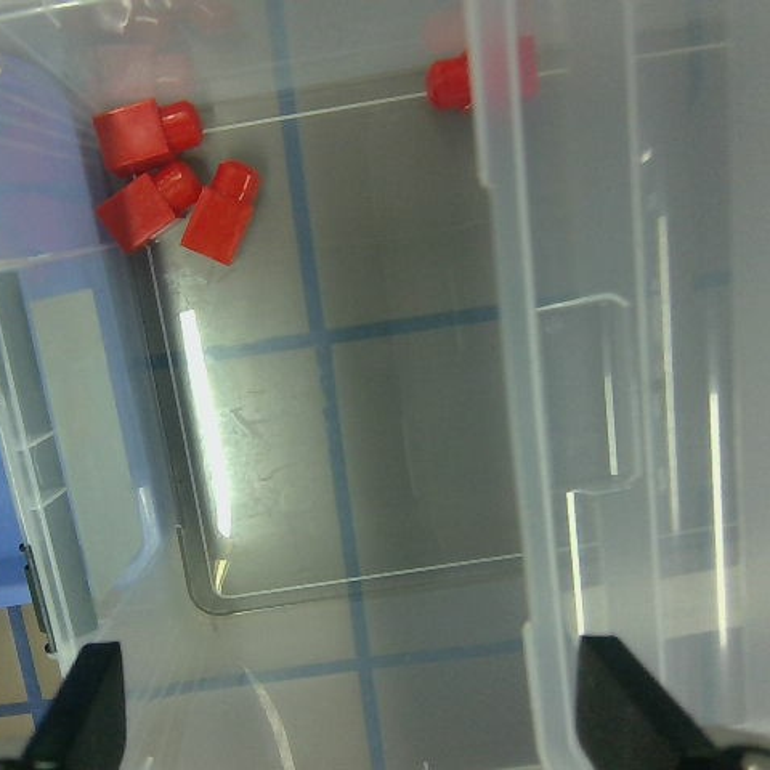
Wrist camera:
The side-to-side move that centers the gripper on the blocks is 8.5 cm left.
The approach depth from the fingertips to the blocks is about 27.7 cm.
